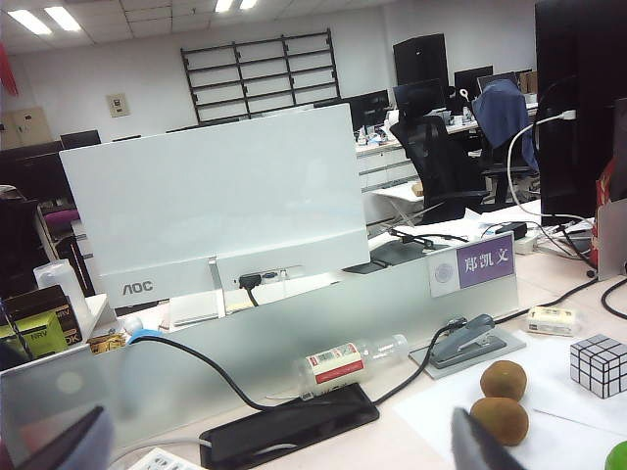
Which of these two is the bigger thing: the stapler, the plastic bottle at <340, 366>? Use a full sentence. If the stapler and the plastic bottle at <340, 366> were placed side by side, the bigger would be the plastic bottle.
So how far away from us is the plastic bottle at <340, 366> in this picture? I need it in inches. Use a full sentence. The depth of the plastic bottle at <340, 366> is 28.3 in.
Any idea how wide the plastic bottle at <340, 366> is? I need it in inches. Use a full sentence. The plastic bottle at <340, 366> is approximately 2.5 in in width.
